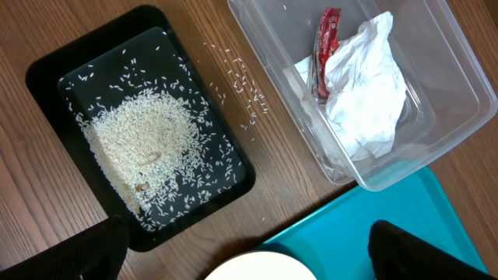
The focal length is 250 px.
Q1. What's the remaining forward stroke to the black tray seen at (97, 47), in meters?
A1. 0.276

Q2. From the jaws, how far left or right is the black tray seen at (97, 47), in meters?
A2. left 0.199

